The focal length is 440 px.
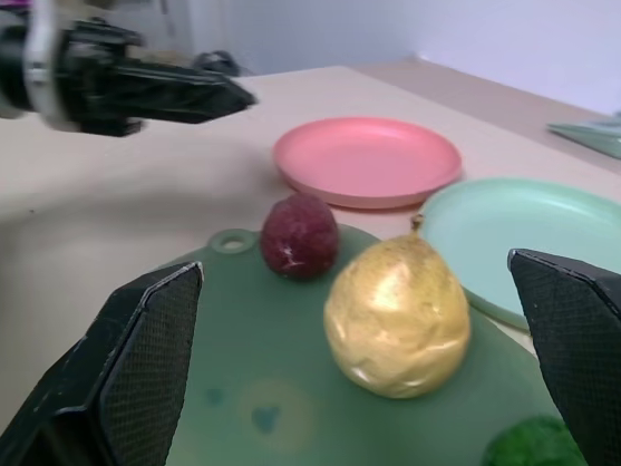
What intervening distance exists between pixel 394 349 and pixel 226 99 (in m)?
0.164

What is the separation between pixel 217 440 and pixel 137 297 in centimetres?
16.5

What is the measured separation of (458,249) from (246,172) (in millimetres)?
224

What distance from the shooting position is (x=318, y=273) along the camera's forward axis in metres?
0.291

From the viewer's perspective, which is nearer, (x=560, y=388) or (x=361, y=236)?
(x=560, y=388)

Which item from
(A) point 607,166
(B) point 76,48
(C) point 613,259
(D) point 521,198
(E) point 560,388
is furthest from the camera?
(A) point 607,166

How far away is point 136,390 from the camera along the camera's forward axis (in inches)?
2.57

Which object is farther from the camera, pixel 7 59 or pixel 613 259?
pixel 613 259

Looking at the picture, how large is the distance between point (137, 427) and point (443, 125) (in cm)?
57.4

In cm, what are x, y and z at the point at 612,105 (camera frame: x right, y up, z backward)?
(43.0, 18.2, -62.1)

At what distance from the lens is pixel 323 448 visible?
8.09 inches

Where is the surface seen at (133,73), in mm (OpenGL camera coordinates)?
(-95, 86, -237)

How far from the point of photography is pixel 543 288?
0.087 metres

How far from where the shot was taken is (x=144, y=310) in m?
0.070

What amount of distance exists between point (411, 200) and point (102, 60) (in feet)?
0.841

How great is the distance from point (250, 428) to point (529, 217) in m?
0.293

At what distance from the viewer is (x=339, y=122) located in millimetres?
523

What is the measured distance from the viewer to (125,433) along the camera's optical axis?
62 millimetres

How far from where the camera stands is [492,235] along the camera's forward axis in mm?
354

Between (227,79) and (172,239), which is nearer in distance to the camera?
(227,79)

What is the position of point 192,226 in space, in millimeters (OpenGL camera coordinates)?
(-98, 5, -366)

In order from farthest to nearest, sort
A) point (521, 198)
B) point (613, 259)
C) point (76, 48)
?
point (521, 198) > point (613, 259) > point (76, 48)

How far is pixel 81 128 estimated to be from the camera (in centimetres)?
27.1
